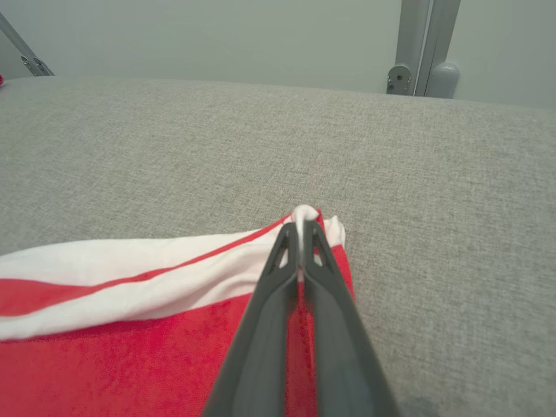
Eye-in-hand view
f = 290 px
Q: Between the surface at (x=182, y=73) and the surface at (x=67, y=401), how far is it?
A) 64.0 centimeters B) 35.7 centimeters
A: A) 64.0 centimeters
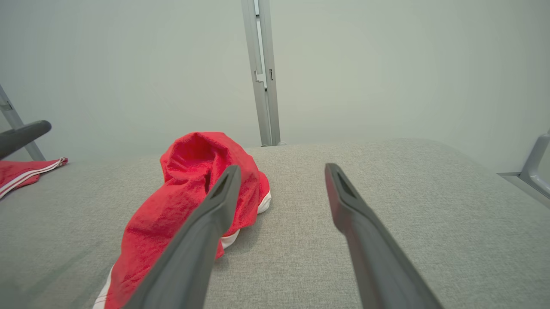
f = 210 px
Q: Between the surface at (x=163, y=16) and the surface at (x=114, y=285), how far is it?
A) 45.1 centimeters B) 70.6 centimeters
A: B) 70.6 centimeters
